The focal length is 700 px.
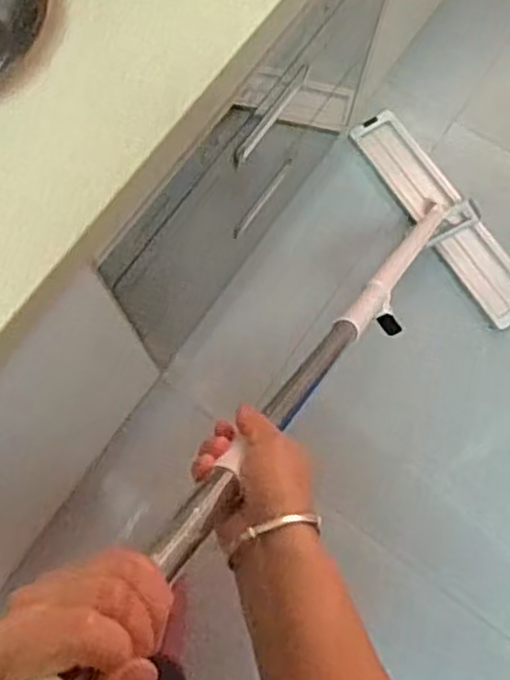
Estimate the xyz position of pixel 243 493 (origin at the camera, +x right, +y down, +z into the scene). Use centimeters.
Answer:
(-0.9, 9.6, 47.0)

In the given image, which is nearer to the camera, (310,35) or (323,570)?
(323,570)

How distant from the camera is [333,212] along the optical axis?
1350 mm

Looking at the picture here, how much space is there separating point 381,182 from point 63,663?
119.4 cm

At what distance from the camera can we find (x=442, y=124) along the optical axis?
1428 millimetres

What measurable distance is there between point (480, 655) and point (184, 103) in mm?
1091

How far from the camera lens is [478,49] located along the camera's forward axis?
139.6 centimetres

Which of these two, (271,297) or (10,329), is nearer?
(10,329)

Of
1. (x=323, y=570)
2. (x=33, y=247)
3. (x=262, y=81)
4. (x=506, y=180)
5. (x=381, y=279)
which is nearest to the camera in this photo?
(x=323, y=570)

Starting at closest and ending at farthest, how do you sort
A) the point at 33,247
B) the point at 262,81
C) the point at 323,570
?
the point at 323,570, the point at 33,247, the point at 262,81

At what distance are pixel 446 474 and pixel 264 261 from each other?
49.6 centimetres

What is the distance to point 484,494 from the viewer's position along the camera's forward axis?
1291 millimetres

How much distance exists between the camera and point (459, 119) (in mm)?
1427

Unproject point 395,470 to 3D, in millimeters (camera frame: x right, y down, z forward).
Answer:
(244, 219, 1289)

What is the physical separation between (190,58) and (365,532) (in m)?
0.948

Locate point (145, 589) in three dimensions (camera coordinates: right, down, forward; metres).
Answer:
(-0.053, 0.117, 0.354)

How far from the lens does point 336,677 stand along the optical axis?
1.301 ft

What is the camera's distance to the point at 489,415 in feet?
4.285

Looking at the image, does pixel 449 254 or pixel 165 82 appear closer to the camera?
pixel 165 82

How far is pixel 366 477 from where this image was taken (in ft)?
4.204

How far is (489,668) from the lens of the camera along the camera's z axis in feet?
4.132

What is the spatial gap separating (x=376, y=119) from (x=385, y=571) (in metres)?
0.843

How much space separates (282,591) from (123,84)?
1.240ft
